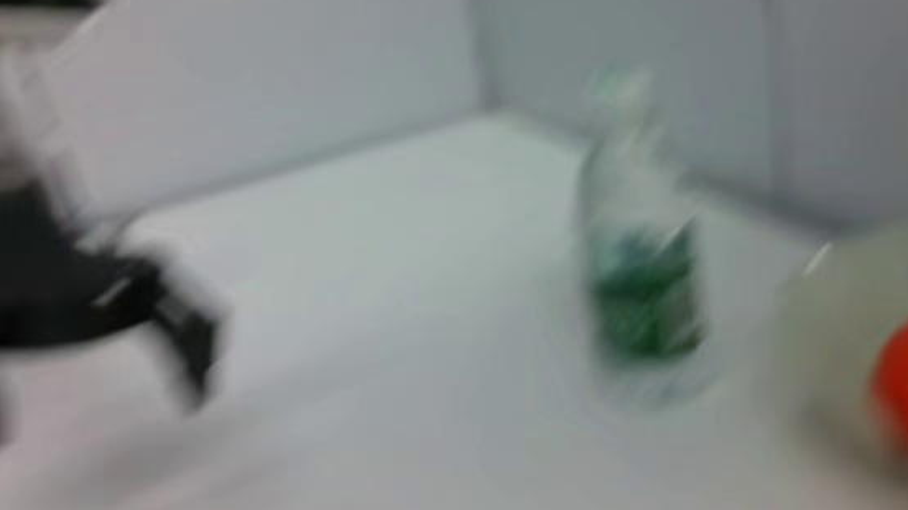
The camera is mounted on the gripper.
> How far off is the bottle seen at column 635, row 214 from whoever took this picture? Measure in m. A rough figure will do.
0.48 metres from the camera.
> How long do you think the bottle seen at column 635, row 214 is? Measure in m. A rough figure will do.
Probably 0.17 metres.
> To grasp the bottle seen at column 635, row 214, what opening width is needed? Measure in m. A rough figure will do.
That'd be about 0.06 metres.
